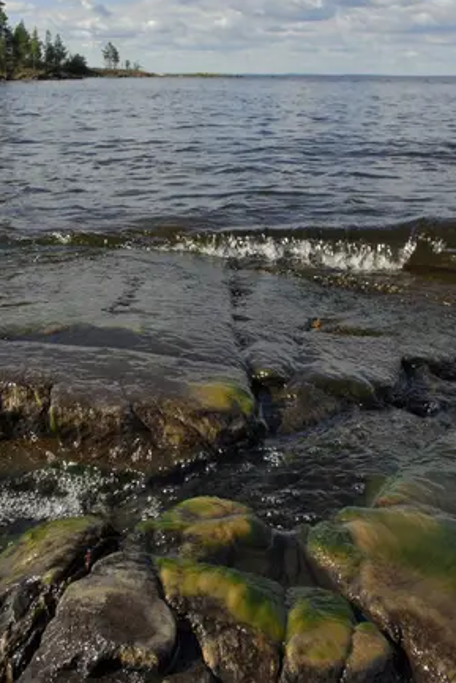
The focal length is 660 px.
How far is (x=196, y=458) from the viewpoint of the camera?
593 cm

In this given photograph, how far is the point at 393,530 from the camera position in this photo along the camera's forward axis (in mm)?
4564

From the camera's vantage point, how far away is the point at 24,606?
3.74m

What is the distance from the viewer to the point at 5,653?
3.57m

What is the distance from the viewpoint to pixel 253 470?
19.3 feet

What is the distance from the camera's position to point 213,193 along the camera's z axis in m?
18.1

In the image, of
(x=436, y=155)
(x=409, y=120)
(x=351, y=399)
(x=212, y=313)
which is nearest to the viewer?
(x=351, y=399)

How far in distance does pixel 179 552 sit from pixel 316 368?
12.2ft

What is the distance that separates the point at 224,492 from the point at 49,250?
8.76 meters

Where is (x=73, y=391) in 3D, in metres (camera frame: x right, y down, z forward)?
(-1.45, 0.47, 6.12)

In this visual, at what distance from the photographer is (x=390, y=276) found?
41.0 ft

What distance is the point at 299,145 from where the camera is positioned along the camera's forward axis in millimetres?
27823

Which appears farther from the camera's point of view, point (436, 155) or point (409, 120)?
point (409, 120)

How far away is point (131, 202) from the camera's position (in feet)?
55.5

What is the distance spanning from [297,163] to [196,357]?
56.0 feet

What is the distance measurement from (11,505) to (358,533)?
271cm

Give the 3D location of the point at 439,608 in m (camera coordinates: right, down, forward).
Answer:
(1.19, 1.50, 3.87)

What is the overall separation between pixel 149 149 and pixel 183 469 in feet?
77.7

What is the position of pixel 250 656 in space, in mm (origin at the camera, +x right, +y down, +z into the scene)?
(110, 1622, 3502)

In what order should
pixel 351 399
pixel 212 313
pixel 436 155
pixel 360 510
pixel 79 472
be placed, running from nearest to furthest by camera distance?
pixel 360 510 < pixel 79 472 < pixel 351 399 < pixel 212 313 < pixel 436 155

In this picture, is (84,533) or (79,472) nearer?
(84,533)

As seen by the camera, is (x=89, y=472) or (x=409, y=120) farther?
(x=409, y=120)

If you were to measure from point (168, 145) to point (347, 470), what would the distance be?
81.7 feet
